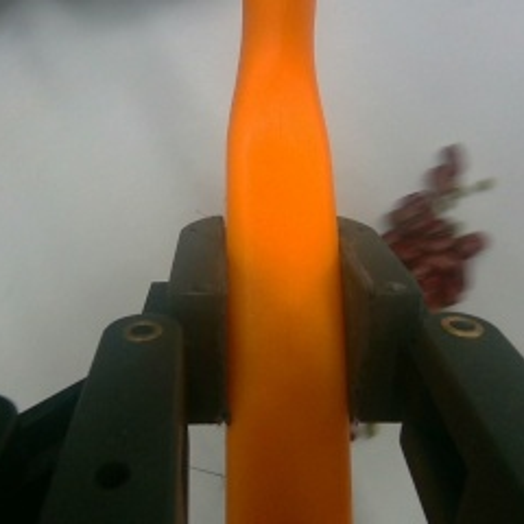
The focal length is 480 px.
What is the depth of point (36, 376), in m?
0.203
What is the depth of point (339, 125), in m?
0.214
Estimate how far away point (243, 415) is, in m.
0.081
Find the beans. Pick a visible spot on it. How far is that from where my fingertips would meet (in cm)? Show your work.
Where the fingertips would meet: at (276, 289), depth ~ 11.2 cm
Beans: at (433, 247), depth ~ 19.0 cm
Ahead = object depth - fingertip depth = 19.0 - 11.2 = 7.8 cm
Right of the fingertips ~ 6.9 cm
Down from the fingertips ~ -1.2 cm
Total distance = sqrt(ahead**2 + right**2 + down**2) = sqrt(7.8**2 + 6.9**2 + (-1.2)**2) = 10.5 cm
